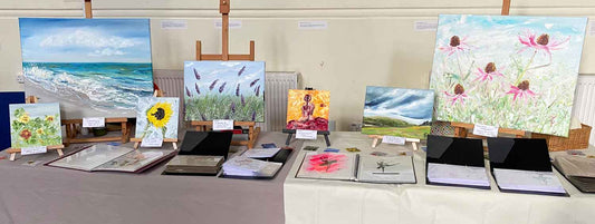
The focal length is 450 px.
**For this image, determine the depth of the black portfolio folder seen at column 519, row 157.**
around 1.84 metres

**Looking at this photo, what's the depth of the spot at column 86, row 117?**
around 2.24 metres

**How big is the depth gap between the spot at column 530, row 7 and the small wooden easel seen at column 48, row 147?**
around 0.96 metres

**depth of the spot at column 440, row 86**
around 2.16 metres

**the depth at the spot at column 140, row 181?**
around 1.79 metres

